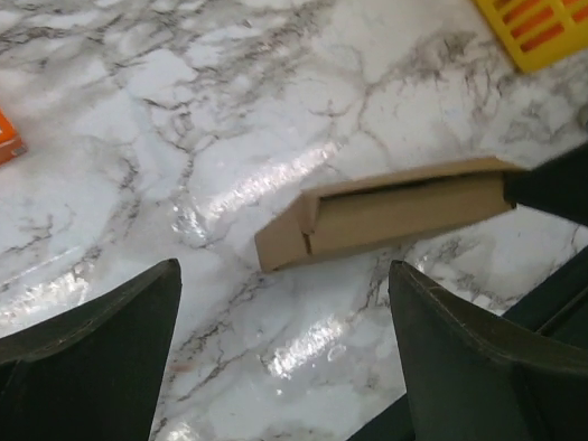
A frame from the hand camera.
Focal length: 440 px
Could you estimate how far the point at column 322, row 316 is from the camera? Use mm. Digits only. 281
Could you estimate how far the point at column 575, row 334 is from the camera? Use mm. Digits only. 343
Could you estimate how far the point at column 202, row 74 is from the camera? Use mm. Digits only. 289
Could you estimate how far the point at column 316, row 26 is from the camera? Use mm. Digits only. 326
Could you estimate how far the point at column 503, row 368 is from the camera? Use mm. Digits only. 66
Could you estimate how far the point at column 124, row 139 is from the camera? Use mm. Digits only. 264
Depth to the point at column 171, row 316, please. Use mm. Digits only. 142
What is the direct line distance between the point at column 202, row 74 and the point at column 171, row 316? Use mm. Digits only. 196
